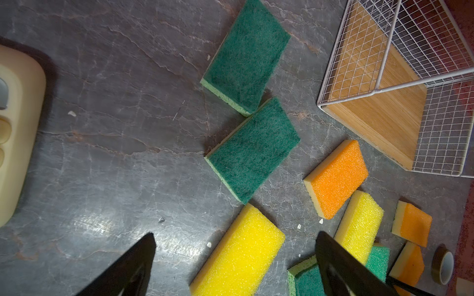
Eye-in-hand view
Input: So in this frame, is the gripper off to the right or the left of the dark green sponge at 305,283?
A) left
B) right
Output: A
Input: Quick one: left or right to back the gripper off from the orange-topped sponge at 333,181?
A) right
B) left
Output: B
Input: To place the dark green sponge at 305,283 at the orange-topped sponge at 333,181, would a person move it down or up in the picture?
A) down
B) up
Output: B
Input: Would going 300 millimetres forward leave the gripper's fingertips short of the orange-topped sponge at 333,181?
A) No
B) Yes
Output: A
